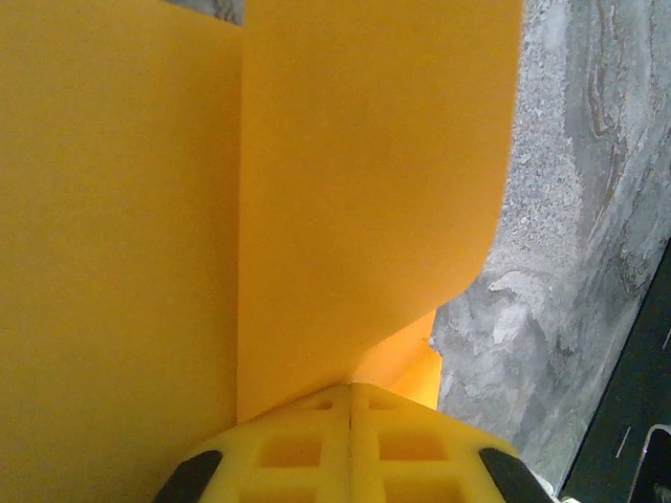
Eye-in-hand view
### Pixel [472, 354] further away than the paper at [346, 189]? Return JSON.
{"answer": true}

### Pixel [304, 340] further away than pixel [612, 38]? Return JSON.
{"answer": false}

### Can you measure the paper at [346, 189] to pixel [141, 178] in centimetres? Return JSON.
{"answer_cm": 2.9}

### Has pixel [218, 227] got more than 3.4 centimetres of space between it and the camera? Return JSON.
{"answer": true}

